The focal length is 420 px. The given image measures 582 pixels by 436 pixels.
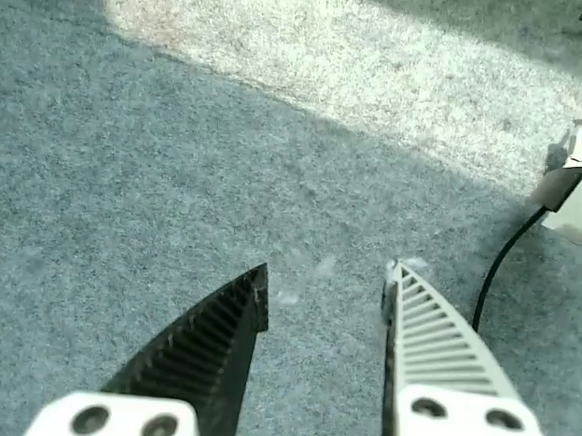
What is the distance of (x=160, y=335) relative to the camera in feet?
0.31

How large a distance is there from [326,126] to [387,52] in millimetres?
58

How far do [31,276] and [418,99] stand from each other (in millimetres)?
281

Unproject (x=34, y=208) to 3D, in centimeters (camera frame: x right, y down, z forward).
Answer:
(-17.1, -0.7, 28.3)

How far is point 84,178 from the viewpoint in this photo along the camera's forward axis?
0.28 metres

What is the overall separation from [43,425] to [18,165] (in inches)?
10.41

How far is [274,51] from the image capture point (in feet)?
0.88

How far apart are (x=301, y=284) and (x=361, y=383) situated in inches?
3.02

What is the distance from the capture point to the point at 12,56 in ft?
0.91

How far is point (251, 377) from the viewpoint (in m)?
0.28

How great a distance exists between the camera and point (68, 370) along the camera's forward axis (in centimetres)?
29.0

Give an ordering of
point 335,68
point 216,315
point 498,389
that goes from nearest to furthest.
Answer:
1. point 498,389
2. point 216,315
3. point 335,68

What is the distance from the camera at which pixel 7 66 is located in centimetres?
27.7

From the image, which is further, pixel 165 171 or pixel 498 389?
pixel 165 171

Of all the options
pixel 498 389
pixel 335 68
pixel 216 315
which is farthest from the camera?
pixel 335 68

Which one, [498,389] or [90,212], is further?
[90,212]

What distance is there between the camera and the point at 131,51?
10.73 inches

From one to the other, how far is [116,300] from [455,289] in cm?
22.4

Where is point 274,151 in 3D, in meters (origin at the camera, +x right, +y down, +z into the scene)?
(-0.011, -0.043, 0.271)

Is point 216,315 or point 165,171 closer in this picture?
point 216,315

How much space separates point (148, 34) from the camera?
271 millimetres

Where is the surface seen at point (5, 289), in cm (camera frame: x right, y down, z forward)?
(-19.5, 4.9, 28.8)

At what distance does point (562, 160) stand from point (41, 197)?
336 millimetres
